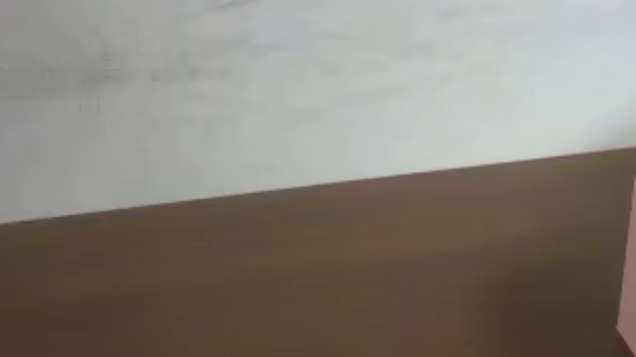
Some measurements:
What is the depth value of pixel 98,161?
Around 0.63 m.
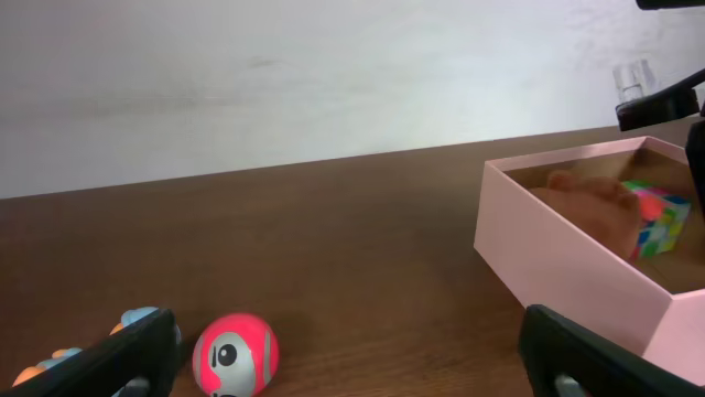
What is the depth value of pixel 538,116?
Around 0.65 m.
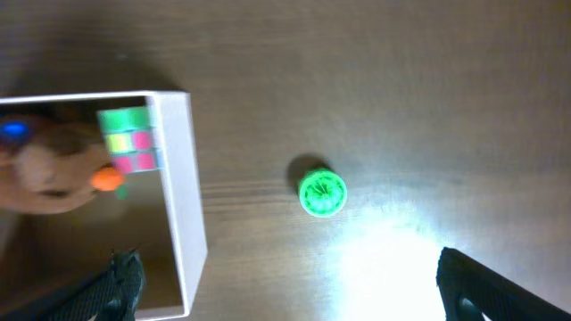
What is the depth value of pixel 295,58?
Around 0.30 m.
